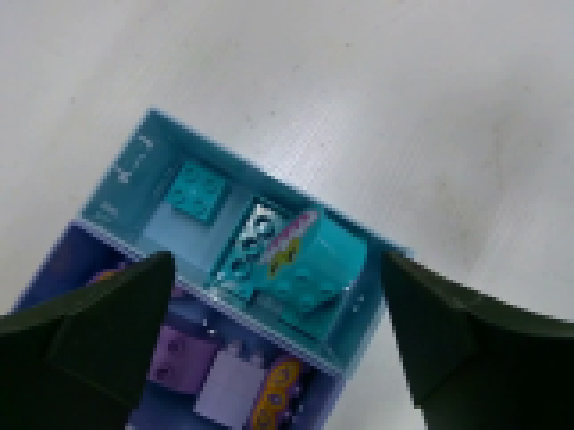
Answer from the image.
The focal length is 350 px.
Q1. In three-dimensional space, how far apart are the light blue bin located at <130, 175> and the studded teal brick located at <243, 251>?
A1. 3.3 in

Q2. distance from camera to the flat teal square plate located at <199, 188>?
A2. 9.3 in

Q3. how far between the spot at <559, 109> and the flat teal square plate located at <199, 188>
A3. 11.3 in

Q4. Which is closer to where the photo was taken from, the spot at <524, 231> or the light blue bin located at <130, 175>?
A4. the light blue bin located at <130, 175>

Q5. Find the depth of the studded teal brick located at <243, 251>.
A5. 9.1 in

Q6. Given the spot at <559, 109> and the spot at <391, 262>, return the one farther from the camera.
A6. the spot at <559, 109>

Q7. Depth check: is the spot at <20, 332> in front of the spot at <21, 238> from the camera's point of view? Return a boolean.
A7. true

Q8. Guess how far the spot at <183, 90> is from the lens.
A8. 10.7 in

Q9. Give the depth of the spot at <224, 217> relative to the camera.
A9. 10.0 in

